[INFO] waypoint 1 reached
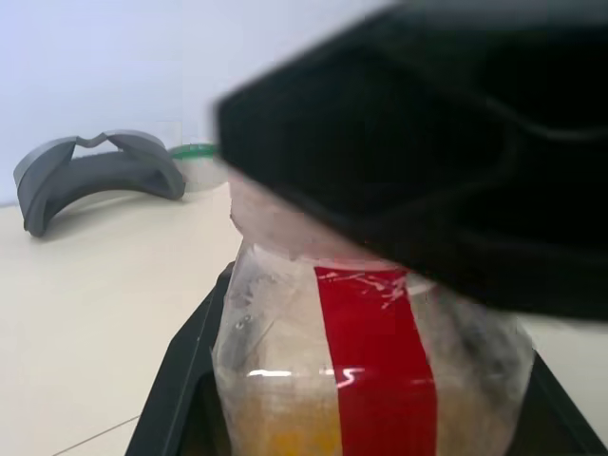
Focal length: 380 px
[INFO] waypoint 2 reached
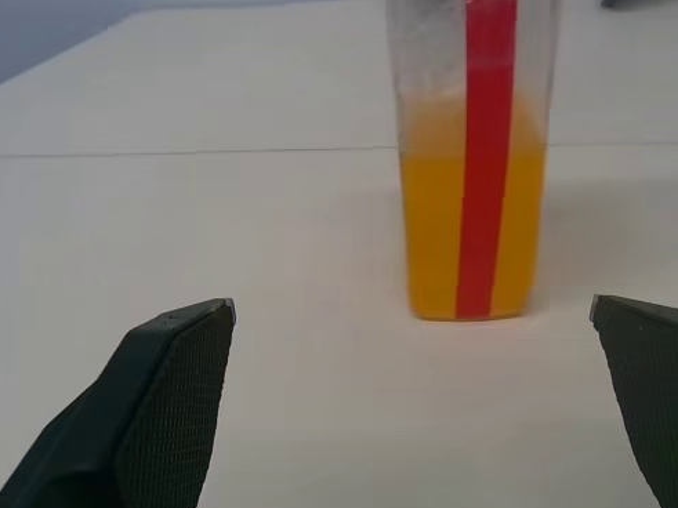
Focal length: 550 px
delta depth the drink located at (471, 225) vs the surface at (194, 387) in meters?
0.080 m
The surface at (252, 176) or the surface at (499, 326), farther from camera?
the surface at (252, 176)
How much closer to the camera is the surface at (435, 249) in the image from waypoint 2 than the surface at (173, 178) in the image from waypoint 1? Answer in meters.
0.285 m
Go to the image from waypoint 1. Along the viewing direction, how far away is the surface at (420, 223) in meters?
0.077 m
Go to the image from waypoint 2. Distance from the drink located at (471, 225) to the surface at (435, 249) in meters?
0.013 m
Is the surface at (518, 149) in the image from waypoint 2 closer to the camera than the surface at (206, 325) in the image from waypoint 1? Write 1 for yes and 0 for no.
0
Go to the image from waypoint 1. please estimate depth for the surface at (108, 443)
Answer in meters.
0.207 m
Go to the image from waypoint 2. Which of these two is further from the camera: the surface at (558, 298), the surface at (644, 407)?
the surface at (558, 298)
